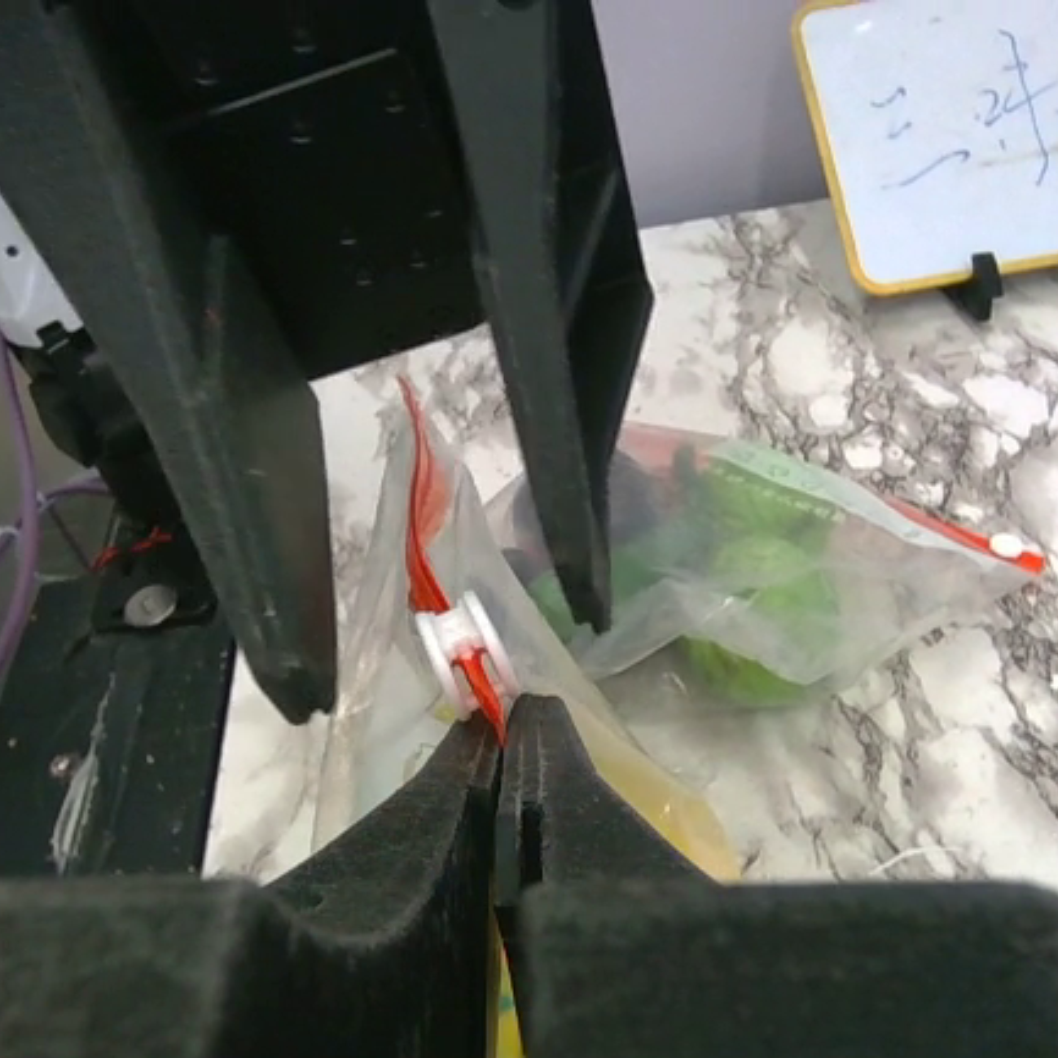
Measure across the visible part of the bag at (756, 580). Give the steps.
Real size ≈ 12.0 cm
Edges: (730, 706), (783, 454)
Apparent size = √((783 − 730)² + (706 − 454)²) = 258 px
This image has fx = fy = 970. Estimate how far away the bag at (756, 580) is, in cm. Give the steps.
Depth = focal length × real size / apparent size = 970 × 12.0 / 258 = 45.1 cm
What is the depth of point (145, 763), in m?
0.472
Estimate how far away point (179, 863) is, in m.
0.434
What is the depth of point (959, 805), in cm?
40.6
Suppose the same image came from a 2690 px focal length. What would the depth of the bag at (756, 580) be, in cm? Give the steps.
Depth = focal length × real size / apparent size = 2690 × 12.0 / 258 = 125.1 cm
